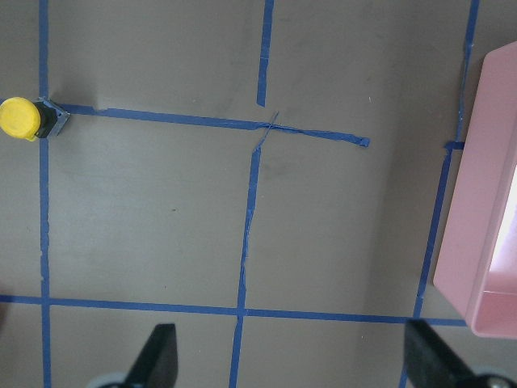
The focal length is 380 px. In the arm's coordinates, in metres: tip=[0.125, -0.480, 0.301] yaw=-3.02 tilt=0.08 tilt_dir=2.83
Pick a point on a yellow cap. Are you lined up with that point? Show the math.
Yellow cap: at (20, 119)
Going straight down, the gripper lands at: (253, 209)
Gap right in the picture ≈ -0.220 m
Gap up in the picture ≈ 0.109 m
Picture right, in the arm's axes = (cos(yaw), sin(yaw)) = (cos(-3.02), sin(-3.02)) = (-0.993, -0.121)
Picture up, in the arm's axes = (-sin(yaw), cos(yaw)) = (0.121, -0.993)
Move = gap right × picture right + gap up × picture up = -0.220 × (-0.993, -0.121) + 0.109 × (0.121, -0.993) = (0.232, -0.082) m
New position = tip + move = (0.125, -0.480) + (0.232, -0.082) = (0.357, -0.562) m
Length of the move = √(0.232² + (-0.082)²) = 0.246 m
Lined up (within 0.02 m)? 0.246 ≥ 0.02, so no
